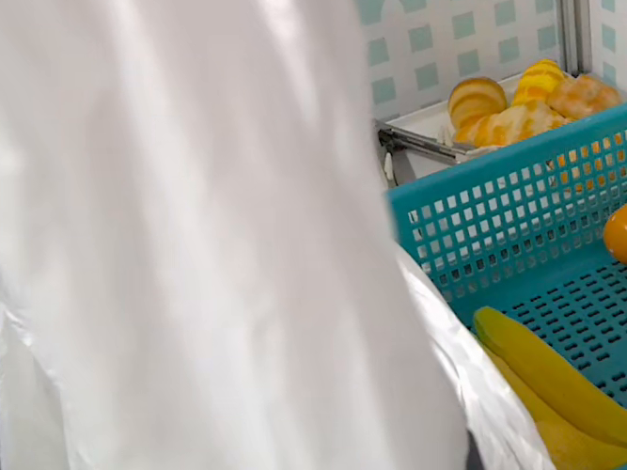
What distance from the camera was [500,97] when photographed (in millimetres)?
695

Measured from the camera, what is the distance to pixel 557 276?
1.642 feet

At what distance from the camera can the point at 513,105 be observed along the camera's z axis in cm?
69.5

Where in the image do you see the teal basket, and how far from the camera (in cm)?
(527, 207), 48.7 cm

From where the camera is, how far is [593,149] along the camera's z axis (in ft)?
1.56

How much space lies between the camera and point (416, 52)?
2.537ft

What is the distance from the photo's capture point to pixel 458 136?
67.7 cm

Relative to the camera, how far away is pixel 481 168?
469 mm

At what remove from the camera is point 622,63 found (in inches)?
27.99
